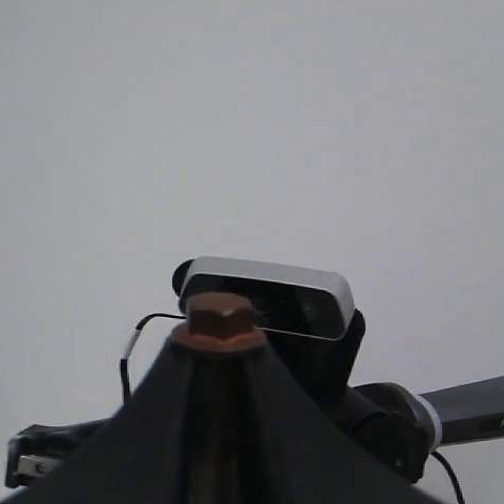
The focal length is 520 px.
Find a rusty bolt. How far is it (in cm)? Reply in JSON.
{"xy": [221, 315], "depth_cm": 10.6}
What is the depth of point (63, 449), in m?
0.214
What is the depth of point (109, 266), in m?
0.628
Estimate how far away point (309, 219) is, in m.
0.564
